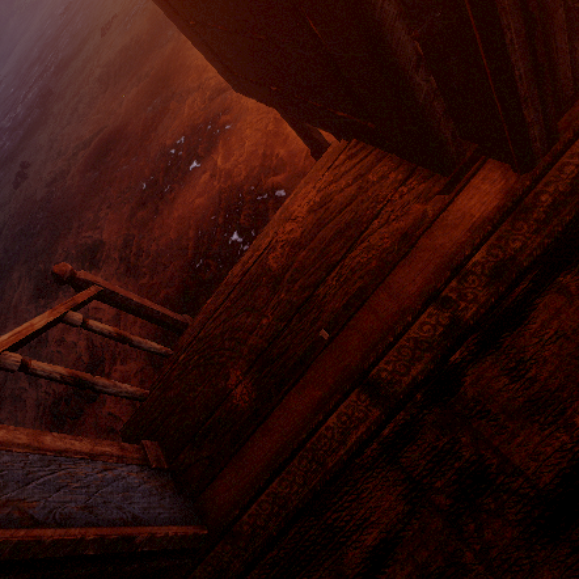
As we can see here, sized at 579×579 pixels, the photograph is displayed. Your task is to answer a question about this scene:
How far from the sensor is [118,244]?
4.80 m

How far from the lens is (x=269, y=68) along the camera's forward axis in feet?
5.56

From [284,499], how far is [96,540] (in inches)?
20.6

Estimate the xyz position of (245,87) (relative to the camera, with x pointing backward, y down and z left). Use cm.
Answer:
(-224, -105, 23)

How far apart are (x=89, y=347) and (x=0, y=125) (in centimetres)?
1171

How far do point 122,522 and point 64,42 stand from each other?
13.7 metres

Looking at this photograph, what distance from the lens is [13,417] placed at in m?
4.68

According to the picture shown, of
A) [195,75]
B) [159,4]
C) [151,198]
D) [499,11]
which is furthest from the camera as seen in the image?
[195,75]

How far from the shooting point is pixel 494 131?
1.19m

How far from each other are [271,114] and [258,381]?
3.19 m

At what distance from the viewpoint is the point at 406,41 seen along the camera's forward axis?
101 centimetres

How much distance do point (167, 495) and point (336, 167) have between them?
136 cm

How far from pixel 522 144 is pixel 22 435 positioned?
1.64 meters

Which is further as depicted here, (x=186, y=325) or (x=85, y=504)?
(x=186, y=325)

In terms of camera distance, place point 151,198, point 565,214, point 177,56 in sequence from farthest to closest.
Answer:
point 177,56 → point 151,198 → point 565,214

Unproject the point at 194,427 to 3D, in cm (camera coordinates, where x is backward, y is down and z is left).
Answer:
(-155, 52, 36)

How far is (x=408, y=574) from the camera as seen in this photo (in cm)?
97

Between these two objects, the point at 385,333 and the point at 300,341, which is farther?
the point at 300,341

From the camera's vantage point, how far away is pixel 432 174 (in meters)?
1.37

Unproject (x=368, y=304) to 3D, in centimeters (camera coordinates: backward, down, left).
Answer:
(-137, 5, -26)

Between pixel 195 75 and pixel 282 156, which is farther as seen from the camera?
pixel 195 75

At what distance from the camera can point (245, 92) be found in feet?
7.69

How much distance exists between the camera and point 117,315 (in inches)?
166
